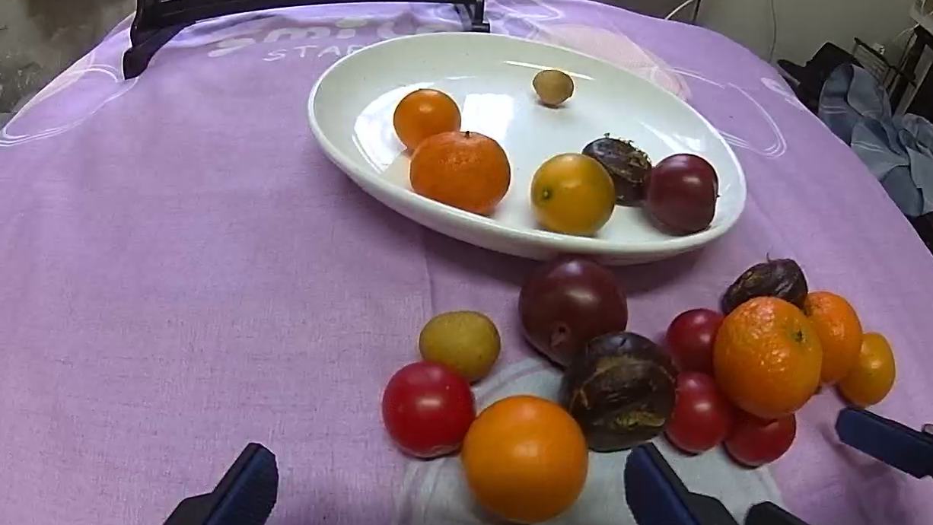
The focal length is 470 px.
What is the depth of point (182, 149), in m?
0.243
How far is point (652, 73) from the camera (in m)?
0.358
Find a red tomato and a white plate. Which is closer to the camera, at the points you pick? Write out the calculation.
Red tomato: pixel (428, 407), depth ≈ 13.8 cm
White plate: pixel (351, 74), depth ≈ 26.3 cm
Comparison: 13.8 < 26.3
Closer to the camera: red tomato
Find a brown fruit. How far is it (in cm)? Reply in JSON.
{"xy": [619, 390], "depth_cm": 13.7}
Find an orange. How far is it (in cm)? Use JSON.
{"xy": [523, 459], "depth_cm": 12.1}
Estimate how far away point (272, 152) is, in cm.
24.4
